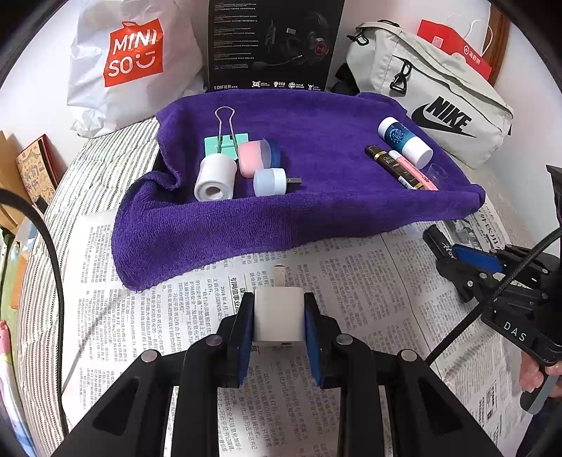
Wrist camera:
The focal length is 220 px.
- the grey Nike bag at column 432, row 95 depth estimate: 0.224 m.
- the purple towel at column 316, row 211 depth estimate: 0.133 m.
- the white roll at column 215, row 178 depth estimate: 0.138 m.
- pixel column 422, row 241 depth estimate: 0.166 m.
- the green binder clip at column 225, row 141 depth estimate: 0.178 m.
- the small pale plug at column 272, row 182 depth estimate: 0.149 m.
